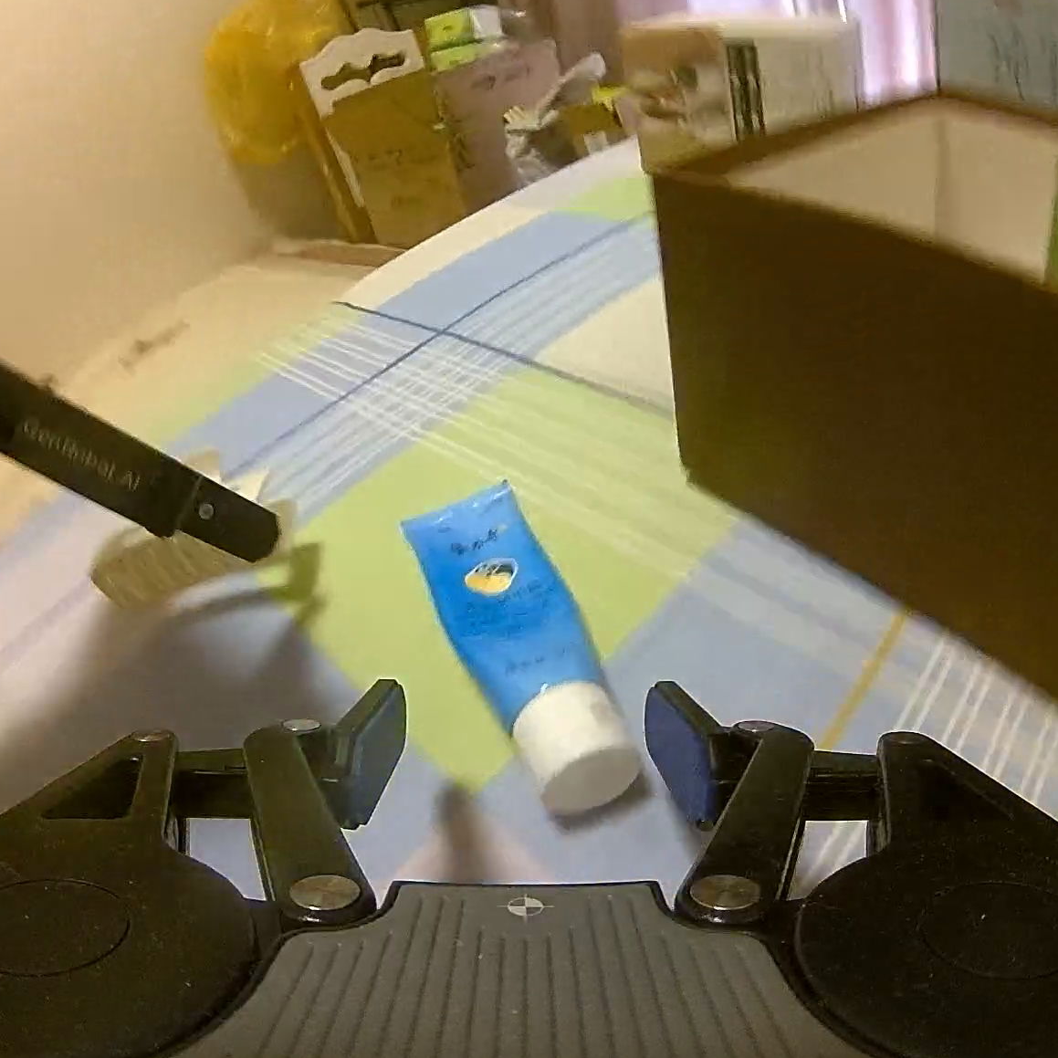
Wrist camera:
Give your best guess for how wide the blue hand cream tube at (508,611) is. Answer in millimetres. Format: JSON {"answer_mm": 27}
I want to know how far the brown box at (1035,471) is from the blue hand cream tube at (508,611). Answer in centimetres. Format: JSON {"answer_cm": 13}
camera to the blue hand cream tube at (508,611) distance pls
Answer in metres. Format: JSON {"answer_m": 0.16}
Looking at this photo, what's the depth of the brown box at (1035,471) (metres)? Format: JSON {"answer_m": 0.12}
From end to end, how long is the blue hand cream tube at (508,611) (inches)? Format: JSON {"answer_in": 3}
